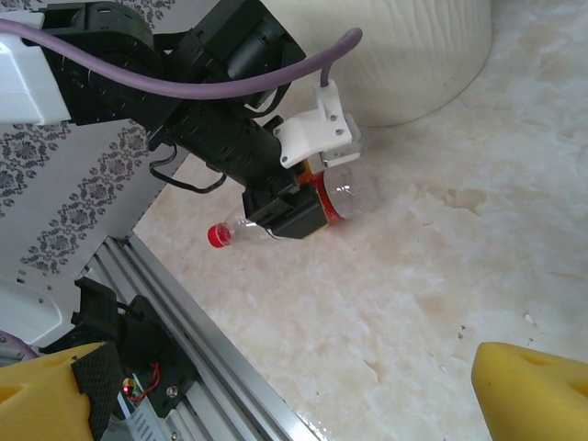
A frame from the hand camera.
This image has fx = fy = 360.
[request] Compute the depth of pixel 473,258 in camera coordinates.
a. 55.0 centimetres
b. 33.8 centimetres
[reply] b
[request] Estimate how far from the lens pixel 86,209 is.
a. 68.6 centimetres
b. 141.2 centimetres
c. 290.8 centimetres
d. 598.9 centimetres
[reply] a
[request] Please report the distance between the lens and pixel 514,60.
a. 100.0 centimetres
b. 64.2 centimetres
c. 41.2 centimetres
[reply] c
